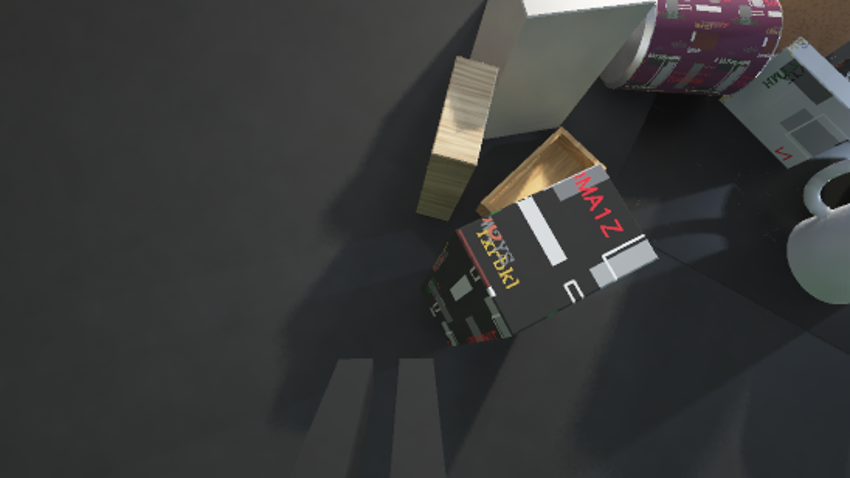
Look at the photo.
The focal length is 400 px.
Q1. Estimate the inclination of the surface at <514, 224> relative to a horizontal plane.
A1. about 0°

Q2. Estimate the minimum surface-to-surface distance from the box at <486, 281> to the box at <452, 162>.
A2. about 3.9 cm

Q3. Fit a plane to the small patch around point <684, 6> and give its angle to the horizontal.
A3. about 6°

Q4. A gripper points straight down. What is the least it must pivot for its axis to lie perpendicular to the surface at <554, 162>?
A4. about 0°

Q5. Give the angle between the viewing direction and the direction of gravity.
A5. about 18°

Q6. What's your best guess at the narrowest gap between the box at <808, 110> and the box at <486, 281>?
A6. about 25.8 cm

